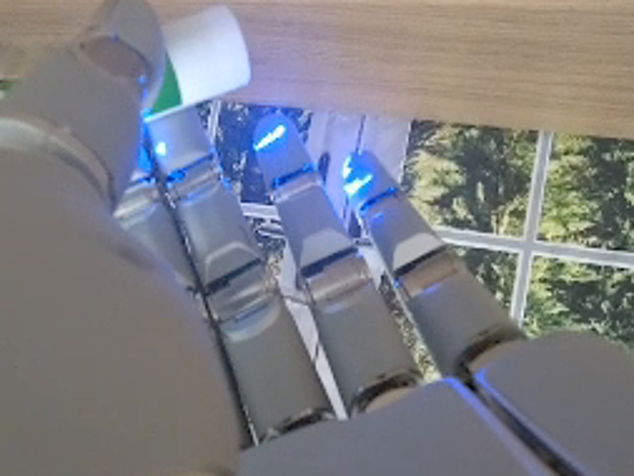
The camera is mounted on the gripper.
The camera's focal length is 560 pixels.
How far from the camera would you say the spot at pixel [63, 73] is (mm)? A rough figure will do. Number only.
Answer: 92
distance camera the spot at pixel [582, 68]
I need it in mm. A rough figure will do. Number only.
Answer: 380
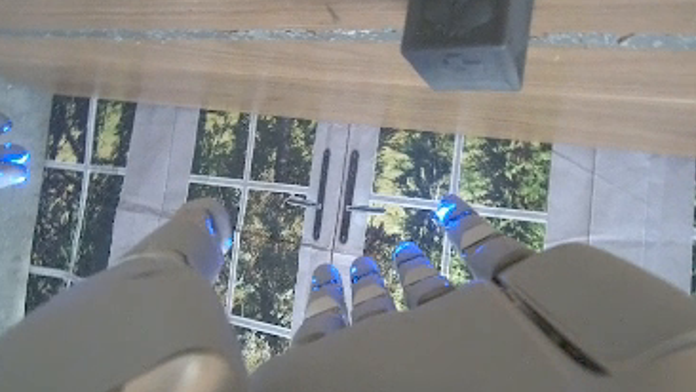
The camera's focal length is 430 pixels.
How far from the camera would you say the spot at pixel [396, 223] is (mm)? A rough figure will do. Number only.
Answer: 578
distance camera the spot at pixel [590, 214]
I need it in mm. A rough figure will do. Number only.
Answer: 493
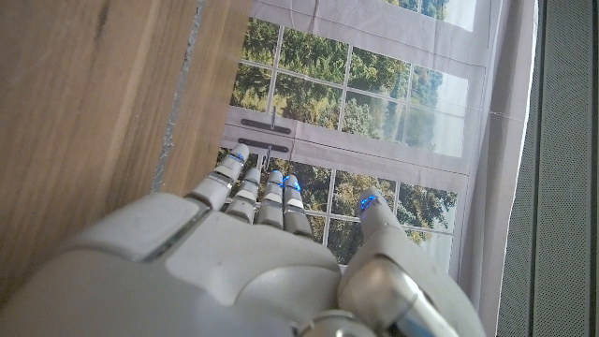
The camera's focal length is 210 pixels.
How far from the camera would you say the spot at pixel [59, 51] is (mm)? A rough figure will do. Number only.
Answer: 113
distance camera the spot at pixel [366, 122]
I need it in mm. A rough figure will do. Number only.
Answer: 583
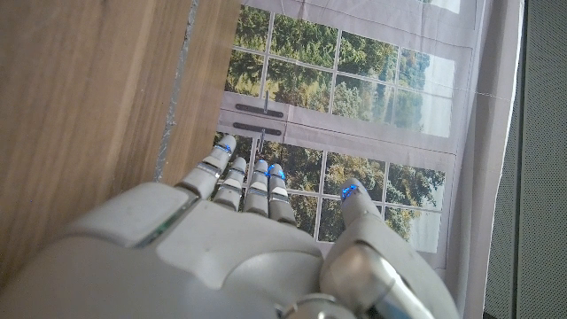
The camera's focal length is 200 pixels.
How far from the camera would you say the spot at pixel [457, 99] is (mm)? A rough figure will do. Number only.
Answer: 621
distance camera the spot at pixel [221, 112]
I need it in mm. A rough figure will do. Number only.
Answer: 500
